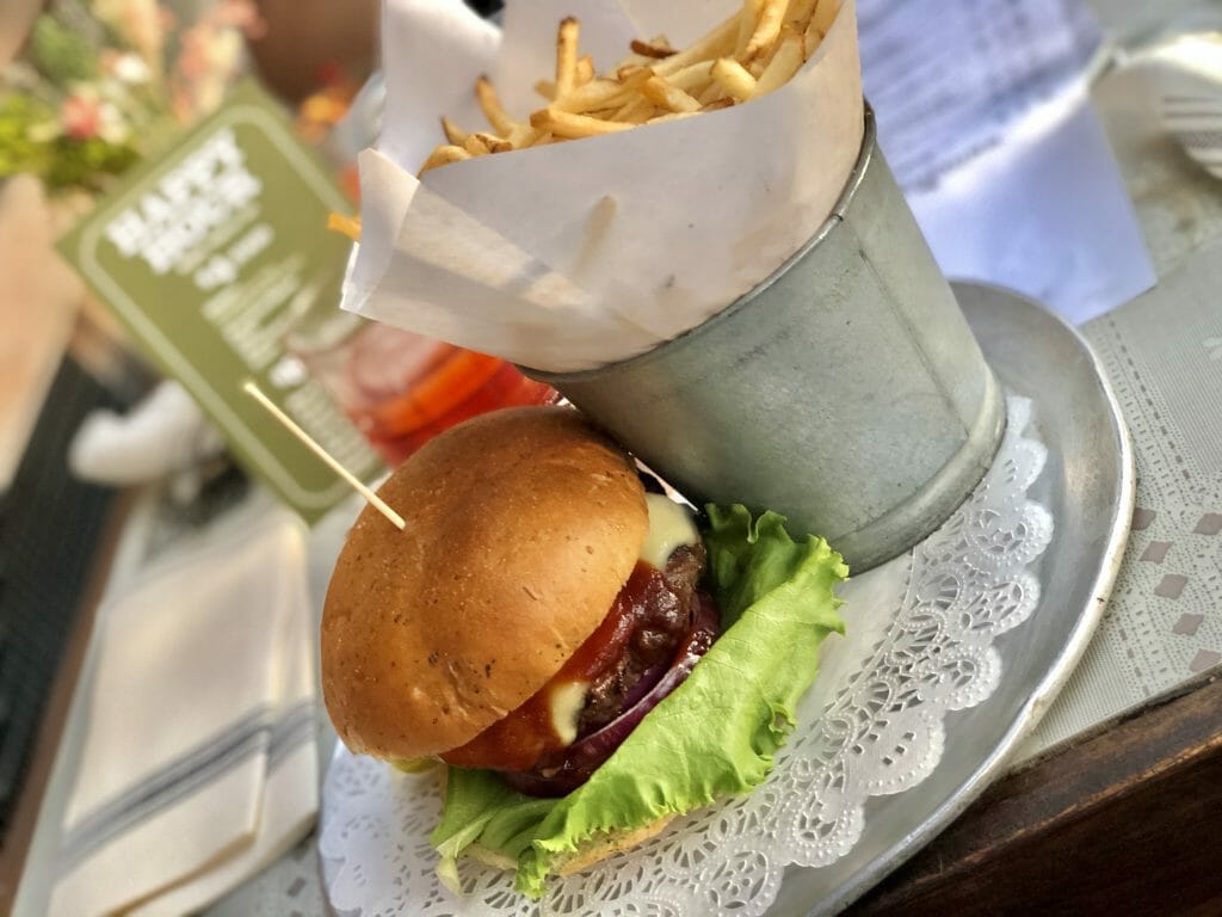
Please estimate the real-world length of the top bun at [475, 578], taking its longest visible dimension.
About 3.8 inches.

Give me the width of the burger at [567, 642], please.
About 4.5 inches.

What does the galvanized metal bucket at [821, 387] measure across?
About 4.4 inches.

Give an estimate of the distance between the green menu card at [233, 287] and the red onion slice at [618, 727].
About 13.2 inches.

What's the 3D distance the top bun at [475, 578] to the bottom bun at [582, 855]?
About 2.9 inches.

I want the one farther from the camera, the red onion slice at [618, 727] or the green menu card at [233, 287].
The green menu card.

